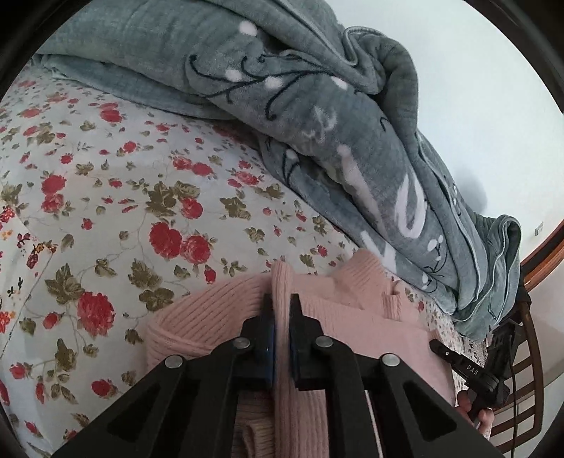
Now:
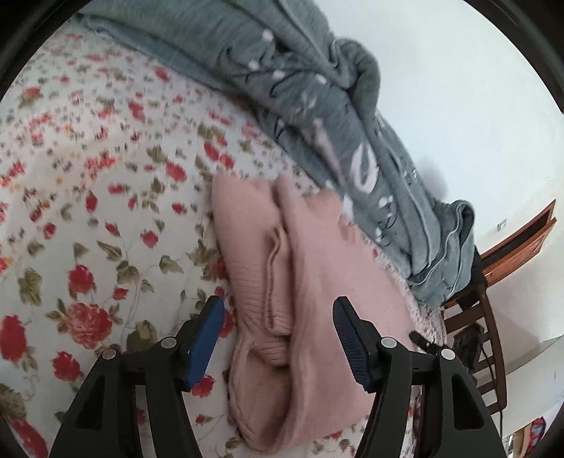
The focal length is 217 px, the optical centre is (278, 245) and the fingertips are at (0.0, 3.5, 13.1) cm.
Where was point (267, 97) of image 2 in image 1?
[263, 119]
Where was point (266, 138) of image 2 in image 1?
[271, 182]
